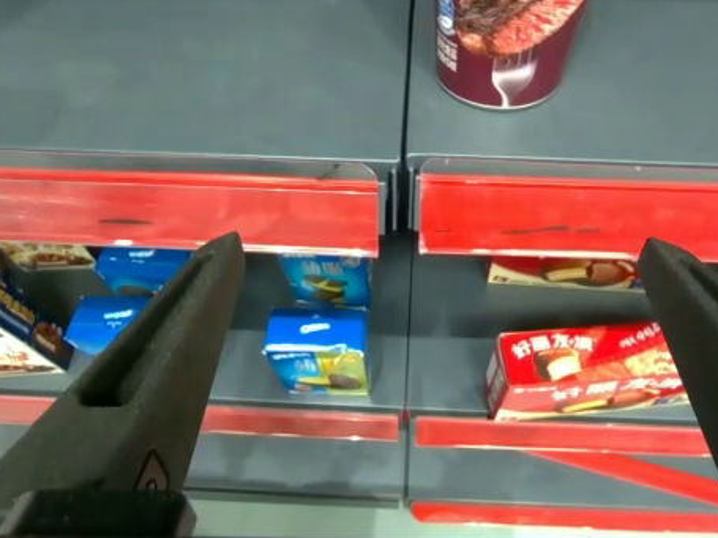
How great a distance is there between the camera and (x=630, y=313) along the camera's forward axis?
553 mm

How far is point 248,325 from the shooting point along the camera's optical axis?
59.8 cm

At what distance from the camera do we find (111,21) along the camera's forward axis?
0.333m

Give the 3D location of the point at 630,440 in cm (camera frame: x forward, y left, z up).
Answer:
(51.7, -28.6, -18.2)

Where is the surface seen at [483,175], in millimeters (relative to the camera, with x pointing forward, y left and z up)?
(231, -57, 42)

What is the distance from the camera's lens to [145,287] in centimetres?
54.1

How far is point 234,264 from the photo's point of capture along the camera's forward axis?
119mm

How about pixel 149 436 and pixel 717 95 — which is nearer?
pixel 149 436

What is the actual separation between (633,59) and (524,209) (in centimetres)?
10.5

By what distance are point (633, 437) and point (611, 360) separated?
0.139 metres

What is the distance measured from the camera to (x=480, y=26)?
0.682ft

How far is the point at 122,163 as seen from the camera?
27.7 centimetres

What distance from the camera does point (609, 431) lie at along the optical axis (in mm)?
513

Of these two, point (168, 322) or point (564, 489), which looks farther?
point (564, 489)

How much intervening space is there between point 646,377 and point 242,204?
1.268 ft

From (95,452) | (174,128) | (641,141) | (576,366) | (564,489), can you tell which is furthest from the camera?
(564,489)

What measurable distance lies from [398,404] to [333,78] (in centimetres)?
35.3

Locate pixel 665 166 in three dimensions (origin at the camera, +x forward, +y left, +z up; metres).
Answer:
(0.214, -0.134, 0.045)

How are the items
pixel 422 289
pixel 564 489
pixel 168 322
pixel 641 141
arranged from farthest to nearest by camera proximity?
pixel 564 489 > pixel 422 289 > pixel 641 141 > pixel 168 322

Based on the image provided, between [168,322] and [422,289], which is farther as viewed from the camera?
[422,289]

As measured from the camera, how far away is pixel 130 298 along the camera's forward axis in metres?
0.521

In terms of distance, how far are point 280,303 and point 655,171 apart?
45.5 cm

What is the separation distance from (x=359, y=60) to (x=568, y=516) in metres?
0.762
